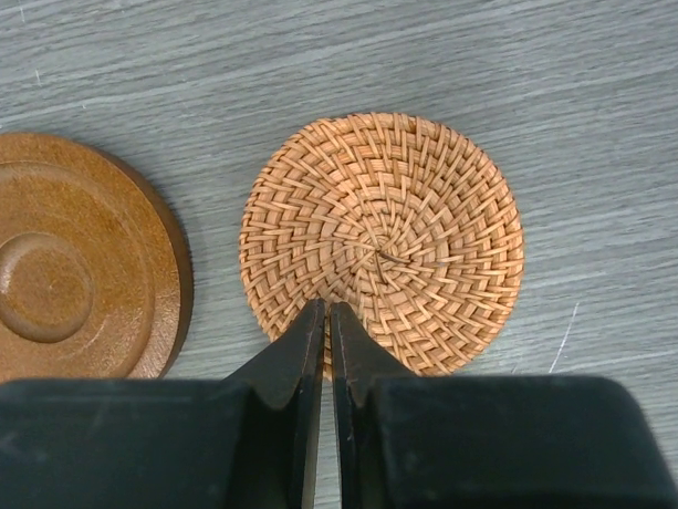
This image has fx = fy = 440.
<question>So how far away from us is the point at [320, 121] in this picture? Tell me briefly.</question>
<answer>About 150 mm.</answer>
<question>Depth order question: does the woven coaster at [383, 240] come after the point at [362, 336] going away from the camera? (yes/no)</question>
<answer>Yes.</answer>
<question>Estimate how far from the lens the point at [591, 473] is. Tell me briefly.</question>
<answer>Approximately 30 mm.</answer>
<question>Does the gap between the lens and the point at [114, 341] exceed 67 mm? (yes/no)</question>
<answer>Yes.</answer>
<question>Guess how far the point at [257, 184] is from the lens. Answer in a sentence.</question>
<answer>I'd estimate 153 mm.</answer>
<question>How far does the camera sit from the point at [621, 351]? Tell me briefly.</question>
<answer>Depth: 156 mm.</answer>
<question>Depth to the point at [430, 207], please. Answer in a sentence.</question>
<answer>The depth is 149 mm.</answer>
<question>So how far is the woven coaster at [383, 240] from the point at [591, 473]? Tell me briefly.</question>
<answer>Just about 123 mm.</answer>
